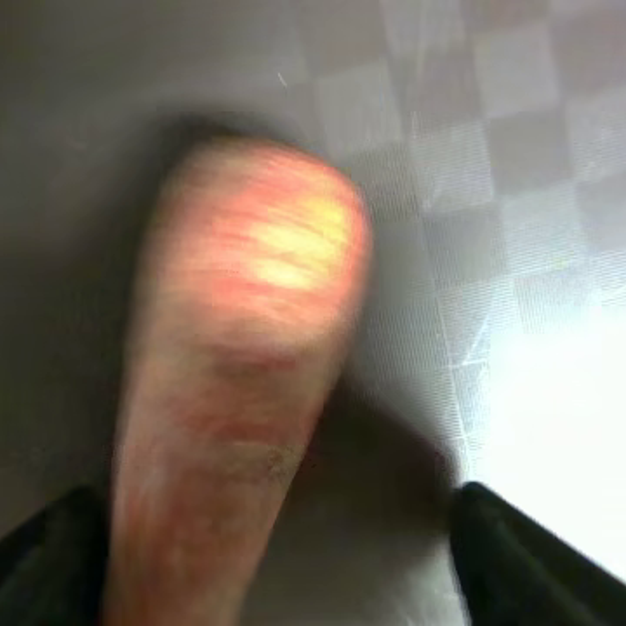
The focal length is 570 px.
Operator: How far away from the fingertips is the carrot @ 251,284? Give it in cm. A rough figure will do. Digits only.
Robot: 4
